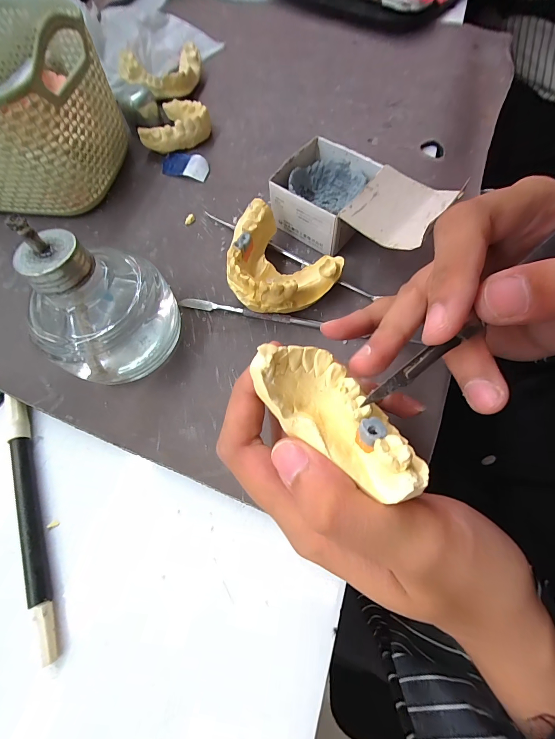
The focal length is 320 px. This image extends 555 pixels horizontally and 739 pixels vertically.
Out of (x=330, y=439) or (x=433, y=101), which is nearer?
(x=330, y=439)

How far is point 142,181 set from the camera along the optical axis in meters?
0.262

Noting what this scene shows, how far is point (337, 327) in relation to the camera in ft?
0.455

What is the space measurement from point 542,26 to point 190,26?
60.2 centimetres

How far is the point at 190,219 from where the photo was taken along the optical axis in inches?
9.46

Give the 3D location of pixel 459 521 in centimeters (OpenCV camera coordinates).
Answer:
(5.9, 4.9, 10.3)

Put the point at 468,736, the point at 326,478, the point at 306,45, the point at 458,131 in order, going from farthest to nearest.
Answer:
the point at 306,45 > the point at 458,131 > the point at 468,736 > the point at 326,478

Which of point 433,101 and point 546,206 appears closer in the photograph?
point 546,206

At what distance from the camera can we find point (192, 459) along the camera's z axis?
0.171 metres

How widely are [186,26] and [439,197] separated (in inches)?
13.20

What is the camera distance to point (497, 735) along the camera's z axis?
0.150 metres

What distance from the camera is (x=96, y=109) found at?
224 mm

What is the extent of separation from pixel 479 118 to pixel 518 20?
0.490 metres

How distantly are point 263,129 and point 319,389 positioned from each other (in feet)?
0.897

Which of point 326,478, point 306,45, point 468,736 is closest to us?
point 326,478

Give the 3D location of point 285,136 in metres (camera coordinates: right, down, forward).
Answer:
(0.007, -0.195, 0.269)

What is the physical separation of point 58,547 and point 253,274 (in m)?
0.181

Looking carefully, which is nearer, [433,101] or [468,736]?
[468,736]

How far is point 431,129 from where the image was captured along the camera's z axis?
0.267m

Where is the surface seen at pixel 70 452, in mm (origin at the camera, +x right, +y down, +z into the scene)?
(-118, 48, 183)

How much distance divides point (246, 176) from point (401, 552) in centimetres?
26.7

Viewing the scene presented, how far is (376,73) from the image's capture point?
0.299m

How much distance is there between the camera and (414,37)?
0.318 metres
